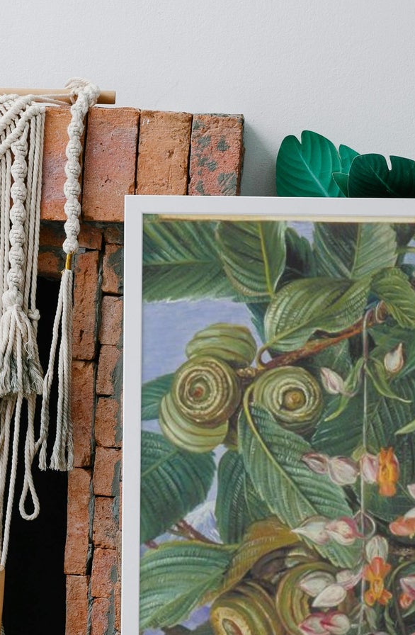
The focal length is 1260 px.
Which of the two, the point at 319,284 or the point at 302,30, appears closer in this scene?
the point at 319,284

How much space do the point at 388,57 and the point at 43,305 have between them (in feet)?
2.45

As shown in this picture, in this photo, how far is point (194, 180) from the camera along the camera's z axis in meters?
2.02

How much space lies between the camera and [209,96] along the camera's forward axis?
2217 millimetres

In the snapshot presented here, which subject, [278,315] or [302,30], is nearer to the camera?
[278,315]

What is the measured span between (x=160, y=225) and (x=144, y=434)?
30cm

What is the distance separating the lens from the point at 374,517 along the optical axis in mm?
1773

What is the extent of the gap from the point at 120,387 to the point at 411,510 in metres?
0.53

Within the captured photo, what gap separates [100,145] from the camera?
2.01 m

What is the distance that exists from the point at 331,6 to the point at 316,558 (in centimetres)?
101

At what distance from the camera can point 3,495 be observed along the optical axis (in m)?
2.12

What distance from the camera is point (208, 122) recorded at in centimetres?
202

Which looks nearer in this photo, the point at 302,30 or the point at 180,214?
the point at 180,214

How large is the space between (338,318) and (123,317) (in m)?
0.32

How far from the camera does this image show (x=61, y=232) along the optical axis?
2.05 m

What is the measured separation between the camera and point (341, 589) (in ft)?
5.78

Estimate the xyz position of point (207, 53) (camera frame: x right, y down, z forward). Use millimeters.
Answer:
(-1, -461, 2225)

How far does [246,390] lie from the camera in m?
1.79

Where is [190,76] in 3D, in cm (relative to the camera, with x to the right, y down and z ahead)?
(-3, -42, 222)

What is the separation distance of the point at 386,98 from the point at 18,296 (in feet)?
2.48

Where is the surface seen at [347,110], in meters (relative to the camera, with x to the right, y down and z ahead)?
(0.25, -0.36, 2.23)
